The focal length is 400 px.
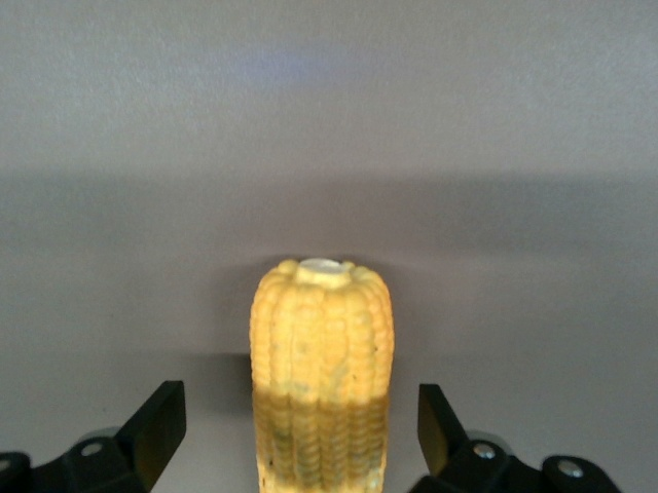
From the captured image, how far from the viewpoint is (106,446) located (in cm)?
10.6

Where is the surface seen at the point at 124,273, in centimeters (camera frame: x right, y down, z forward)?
(-8.3, 1.0, 16.0)

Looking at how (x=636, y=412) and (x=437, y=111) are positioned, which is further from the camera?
(x=636, y=412)

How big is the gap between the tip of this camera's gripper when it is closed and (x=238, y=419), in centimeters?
3.8

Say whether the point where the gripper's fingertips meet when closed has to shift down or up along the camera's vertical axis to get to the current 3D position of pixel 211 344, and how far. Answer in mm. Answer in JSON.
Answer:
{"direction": "up", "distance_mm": 19}

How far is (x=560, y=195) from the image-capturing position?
15.0cm

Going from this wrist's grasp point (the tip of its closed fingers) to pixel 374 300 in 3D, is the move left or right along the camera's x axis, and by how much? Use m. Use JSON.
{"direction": "right", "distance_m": 0.025}

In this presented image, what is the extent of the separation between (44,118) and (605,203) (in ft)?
0.69

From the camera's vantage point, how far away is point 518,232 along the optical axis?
6.04 inches

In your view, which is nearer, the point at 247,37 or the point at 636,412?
the point at 247,37

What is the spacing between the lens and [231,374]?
17.1 cm

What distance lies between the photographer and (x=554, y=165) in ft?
0.48

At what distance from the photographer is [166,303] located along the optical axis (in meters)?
0.16

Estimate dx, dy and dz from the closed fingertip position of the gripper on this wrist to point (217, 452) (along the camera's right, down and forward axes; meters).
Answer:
(-0.042, 0.035, 0.018)

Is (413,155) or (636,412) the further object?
(636,412)

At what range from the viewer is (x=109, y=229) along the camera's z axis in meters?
0.15

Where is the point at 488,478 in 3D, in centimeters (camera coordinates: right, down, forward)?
(3.8, 5.5, 9.4)

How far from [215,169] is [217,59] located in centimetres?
3.9

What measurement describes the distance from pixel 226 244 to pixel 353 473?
0.10 m

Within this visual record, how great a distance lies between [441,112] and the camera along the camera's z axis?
0.14 meters

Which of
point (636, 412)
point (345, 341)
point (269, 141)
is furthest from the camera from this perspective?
point (636, 412)

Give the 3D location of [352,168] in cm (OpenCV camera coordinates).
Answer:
(0.8, -2.9, 14.8)

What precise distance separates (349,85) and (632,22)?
0.321 ft

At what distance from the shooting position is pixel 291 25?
0.14m

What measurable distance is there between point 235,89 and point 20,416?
174mm

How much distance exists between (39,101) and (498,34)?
0.539ft

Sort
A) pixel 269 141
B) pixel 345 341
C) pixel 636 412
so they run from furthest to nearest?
pixel 636 412, pixel 269 141, pixel 345 341
